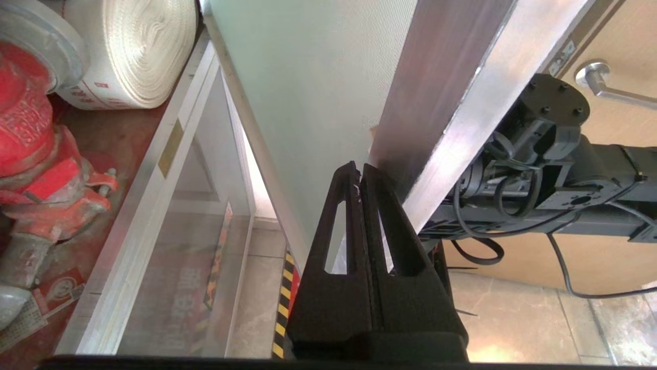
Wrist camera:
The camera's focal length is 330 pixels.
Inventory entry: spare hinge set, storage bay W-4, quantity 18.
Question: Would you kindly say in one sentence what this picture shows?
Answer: A black gripper reaches toward a metal-framed panel, with red equipment and a white roll on the left and black machinery in front of a wooden door on the right.

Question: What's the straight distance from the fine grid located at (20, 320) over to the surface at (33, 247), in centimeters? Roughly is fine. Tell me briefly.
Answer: Straight line: 7 centimetres.

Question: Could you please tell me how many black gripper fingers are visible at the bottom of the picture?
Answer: There are two black gripper fingers.

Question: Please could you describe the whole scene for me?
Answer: A black gripper is in the foreground, close to a pale panel with a metal frame that stands open. To the left are red fittings and a coiled white roll, and to the right is black machinery with cables in front of a light wooden door with a metal handle. Below, the floor is tiled, and there is a strip of yellow and black stripes.

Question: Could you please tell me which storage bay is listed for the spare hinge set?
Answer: Bay W-4

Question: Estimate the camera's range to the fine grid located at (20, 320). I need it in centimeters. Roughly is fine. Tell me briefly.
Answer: Roughly 32 centimetres from the viewpoint.

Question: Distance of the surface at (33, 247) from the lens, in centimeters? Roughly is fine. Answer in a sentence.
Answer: It's roughly 33 centimetres from the lens.

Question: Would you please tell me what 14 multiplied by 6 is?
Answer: 84

